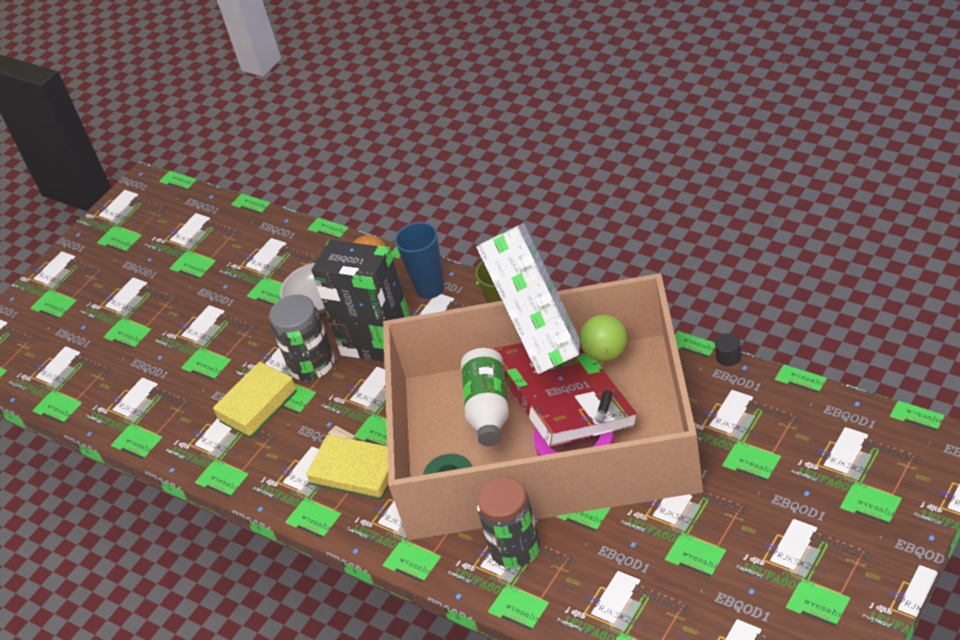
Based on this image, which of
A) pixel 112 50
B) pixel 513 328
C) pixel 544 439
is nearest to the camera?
pixel 544 439

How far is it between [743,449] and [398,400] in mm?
480

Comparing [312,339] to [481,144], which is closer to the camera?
[312,339]

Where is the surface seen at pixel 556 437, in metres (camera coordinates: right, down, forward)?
(0.101, 0.155, 2.024)

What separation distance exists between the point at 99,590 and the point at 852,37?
88.16 inches

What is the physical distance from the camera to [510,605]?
1.964 m

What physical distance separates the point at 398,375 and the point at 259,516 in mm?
278

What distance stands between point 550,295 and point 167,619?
137.9 cm

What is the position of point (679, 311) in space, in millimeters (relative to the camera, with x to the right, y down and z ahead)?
(428, -18, 3288)

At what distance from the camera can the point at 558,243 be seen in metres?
3.500

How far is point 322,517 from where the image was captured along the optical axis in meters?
2.117

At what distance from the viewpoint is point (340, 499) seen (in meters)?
2.133

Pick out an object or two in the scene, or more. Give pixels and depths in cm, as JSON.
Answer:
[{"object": "sponge", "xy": [350, 467], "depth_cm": 213.7}, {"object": "jar", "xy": [508, 522], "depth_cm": 193.1}]

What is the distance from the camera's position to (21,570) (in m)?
3.107

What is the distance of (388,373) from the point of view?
83.39 inches

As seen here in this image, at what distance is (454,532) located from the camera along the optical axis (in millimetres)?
2059

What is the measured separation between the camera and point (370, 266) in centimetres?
218.1

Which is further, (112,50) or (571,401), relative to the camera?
(112,50)
